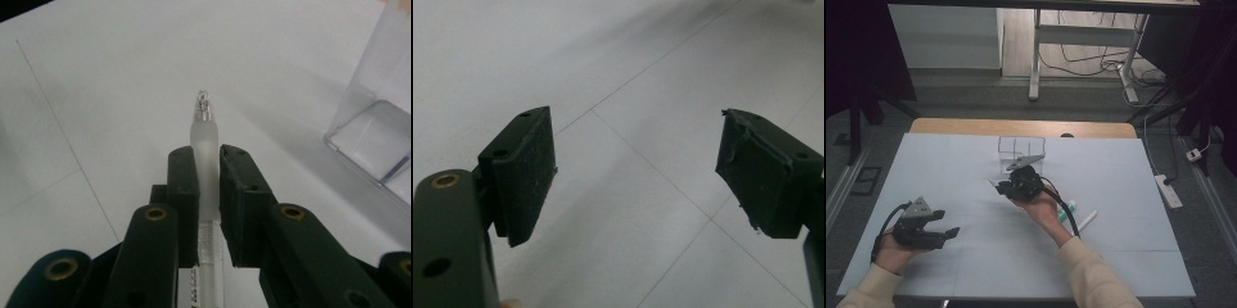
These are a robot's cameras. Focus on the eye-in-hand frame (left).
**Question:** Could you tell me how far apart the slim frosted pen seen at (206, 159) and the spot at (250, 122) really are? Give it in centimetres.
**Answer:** I'd say 11.0 cm.

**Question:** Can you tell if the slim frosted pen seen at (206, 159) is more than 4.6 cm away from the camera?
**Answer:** yes

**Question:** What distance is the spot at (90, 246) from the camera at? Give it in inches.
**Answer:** 6.2 in, roughly.

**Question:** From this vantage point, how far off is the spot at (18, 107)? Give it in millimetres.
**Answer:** 224 mm.

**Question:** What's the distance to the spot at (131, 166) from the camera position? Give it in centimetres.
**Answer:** Around 18.6 cm.

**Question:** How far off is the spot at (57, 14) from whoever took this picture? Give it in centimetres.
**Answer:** The camera is 30.1 cm from the spot at (57, 14).

